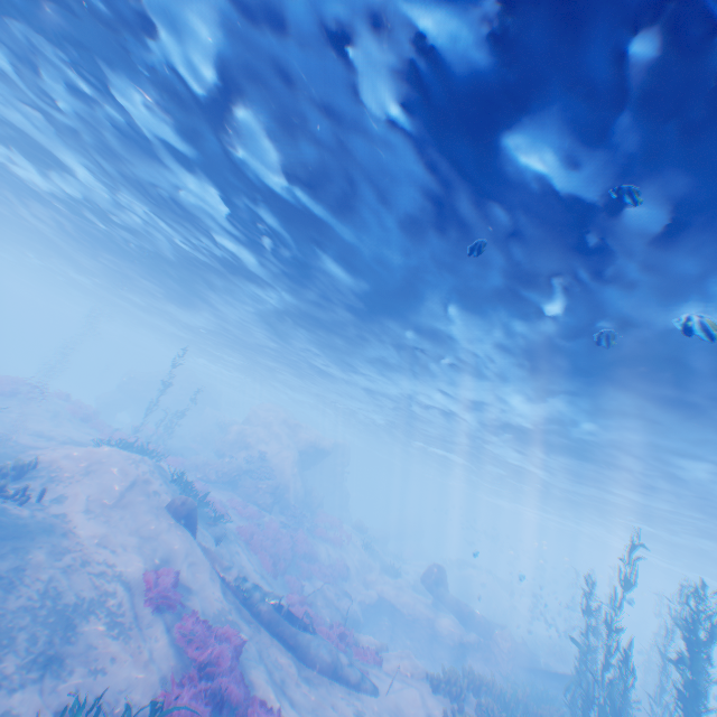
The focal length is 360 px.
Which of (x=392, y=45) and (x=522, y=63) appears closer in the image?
(x=522, y=63)

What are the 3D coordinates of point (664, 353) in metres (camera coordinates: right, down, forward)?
(8.56, -0.14, 10.02)

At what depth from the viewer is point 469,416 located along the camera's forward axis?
75.2 ft

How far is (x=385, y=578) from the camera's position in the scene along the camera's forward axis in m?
27.4

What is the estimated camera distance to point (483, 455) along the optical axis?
3150 cm

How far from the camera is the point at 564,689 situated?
45.1 ft

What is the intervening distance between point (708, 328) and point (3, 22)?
17828 mm

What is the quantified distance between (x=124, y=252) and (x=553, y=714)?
32323 millimetres

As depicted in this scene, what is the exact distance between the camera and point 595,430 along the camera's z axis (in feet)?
54.7

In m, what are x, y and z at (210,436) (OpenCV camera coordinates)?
(-15.42, 8.09, 37.25)

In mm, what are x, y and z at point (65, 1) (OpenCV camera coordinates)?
(-6550, -7978, 8016)

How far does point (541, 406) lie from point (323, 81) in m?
15.4

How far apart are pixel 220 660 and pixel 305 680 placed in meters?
3.66

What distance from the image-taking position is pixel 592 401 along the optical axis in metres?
14.3

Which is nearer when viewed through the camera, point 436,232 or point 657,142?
point 657,142

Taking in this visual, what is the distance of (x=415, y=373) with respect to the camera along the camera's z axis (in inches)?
792

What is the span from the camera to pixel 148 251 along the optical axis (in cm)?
2070

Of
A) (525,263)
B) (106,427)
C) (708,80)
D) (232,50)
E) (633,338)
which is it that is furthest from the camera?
(106,427)

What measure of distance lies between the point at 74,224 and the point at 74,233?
2.17 metres

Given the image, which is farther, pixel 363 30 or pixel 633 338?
pixel 633 338

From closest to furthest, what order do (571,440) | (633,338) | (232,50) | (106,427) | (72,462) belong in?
(232,50), (633,338), (72,462), (571,440), (106,427)

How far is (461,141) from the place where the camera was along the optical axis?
7.05 meters

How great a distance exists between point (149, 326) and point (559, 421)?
4810 centimetres
